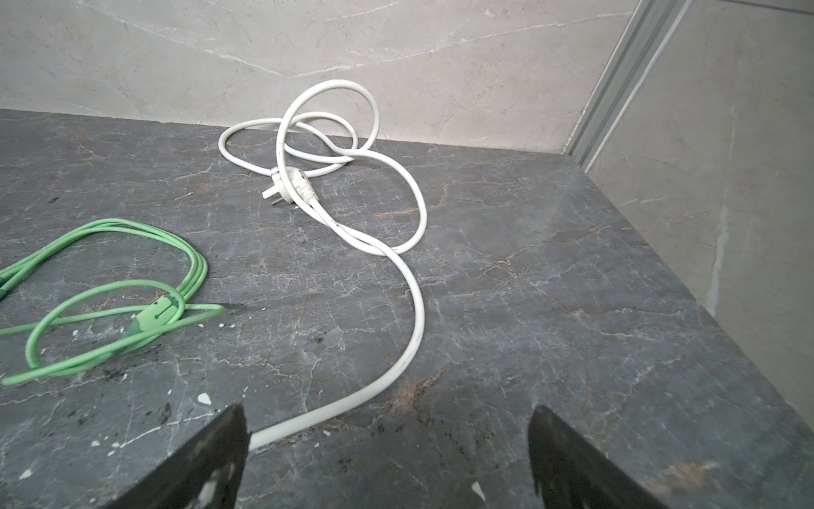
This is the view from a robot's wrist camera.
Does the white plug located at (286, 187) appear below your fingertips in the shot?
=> no
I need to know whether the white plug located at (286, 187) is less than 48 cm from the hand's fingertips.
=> yes
